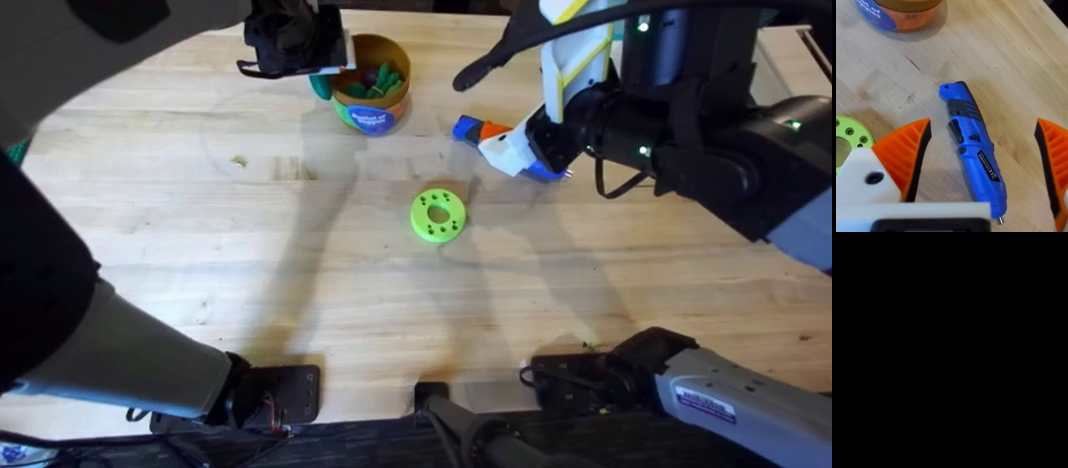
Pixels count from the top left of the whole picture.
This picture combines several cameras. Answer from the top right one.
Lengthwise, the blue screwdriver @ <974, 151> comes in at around 20.4 centimeters.
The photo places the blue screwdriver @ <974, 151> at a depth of 32.9 centimeters.
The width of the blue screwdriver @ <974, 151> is 5.4 centimeters.
